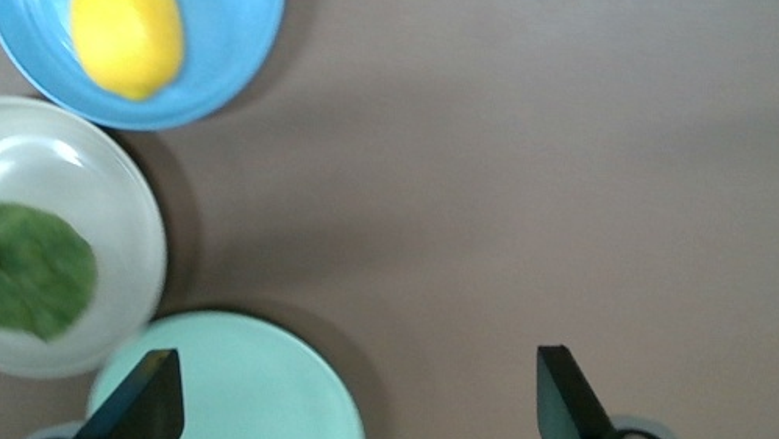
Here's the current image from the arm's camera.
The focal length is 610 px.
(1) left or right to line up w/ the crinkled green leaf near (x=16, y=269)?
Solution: left
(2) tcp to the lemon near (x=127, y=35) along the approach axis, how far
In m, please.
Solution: 0.194
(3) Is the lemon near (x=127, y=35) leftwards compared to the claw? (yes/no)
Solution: Yes.
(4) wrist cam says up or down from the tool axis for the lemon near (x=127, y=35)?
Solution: up
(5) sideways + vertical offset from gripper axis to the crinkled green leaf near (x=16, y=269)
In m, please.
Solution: left 0.260, down 0.066
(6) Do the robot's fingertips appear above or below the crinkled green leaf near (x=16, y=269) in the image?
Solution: Below.
